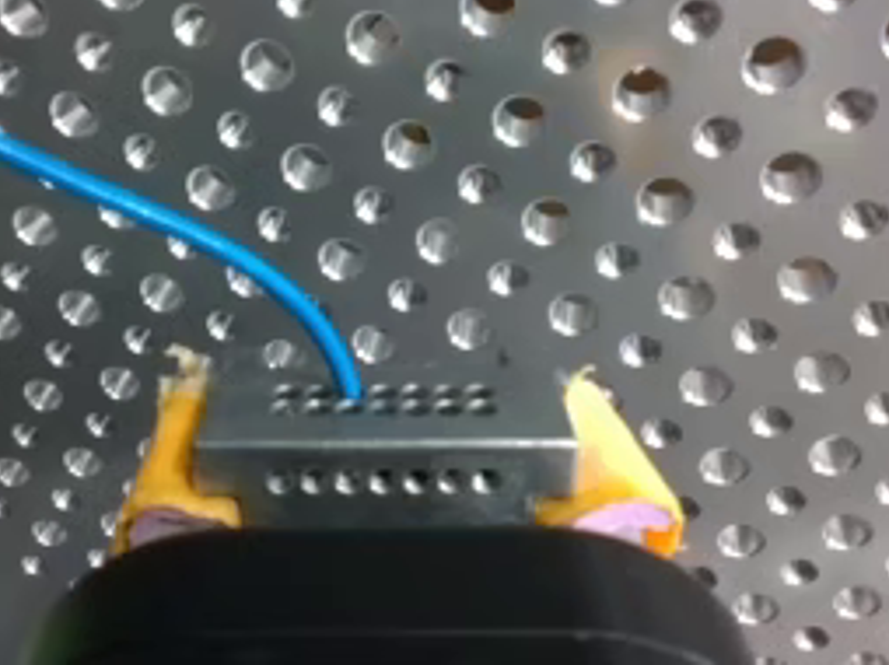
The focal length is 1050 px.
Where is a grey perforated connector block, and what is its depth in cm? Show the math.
Location: (439, 453)
Opposite edges: (197, 448), (575, 448)
Apparent size = 575 - 197 = 378 px
Actual size: about 3.9 cm
Distance from the camera = focal length * actual size / apparent size = 1050 * 3.9 / 378 = 10.8 cm
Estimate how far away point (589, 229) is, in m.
0.187
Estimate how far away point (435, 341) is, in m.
0.207
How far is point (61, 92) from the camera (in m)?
0.195
